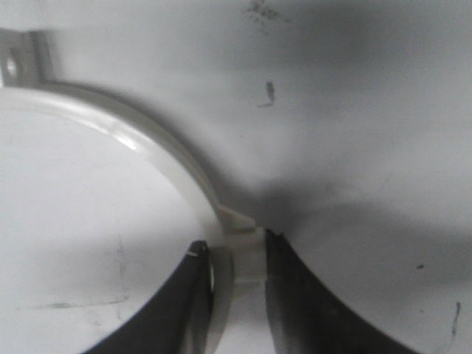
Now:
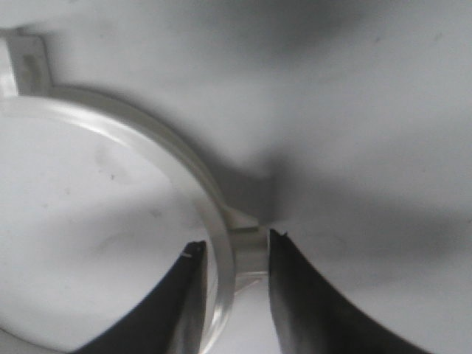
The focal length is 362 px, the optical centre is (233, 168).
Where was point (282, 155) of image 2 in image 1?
out of view
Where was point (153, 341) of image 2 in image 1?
on the gripper
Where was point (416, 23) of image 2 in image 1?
out of view
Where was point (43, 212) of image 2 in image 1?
out of view
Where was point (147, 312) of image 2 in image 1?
on the gripper
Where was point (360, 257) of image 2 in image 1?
out of view
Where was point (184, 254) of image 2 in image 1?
on the gripper
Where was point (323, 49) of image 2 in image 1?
out of view
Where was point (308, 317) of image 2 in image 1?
on the gripper
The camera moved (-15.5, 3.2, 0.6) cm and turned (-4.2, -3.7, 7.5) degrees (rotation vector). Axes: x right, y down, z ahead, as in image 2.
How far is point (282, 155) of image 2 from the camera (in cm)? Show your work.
Same point in image 1: out of view, so can't triangulate
Estimated depth ≈ 13.1 cm
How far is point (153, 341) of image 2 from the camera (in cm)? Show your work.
Same point in image 1: it moves with the camera, so can't triangulate
Estimated depth ≈ 6.5 cm
